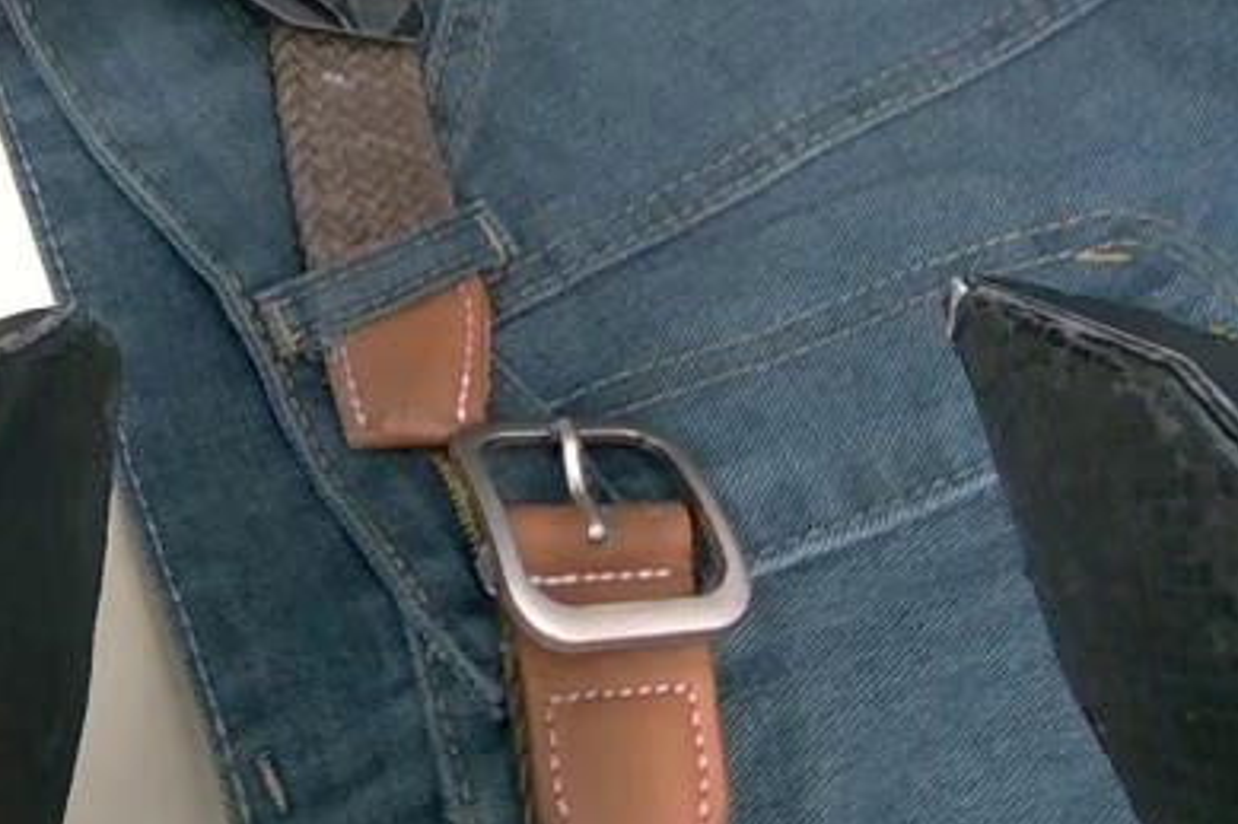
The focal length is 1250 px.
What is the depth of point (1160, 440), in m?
0.074
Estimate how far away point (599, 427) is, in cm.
22.1
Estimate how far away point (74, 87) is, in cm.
25.1
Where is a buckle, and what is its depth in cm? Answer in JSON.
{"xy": [622, 625], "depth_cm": 19.2}
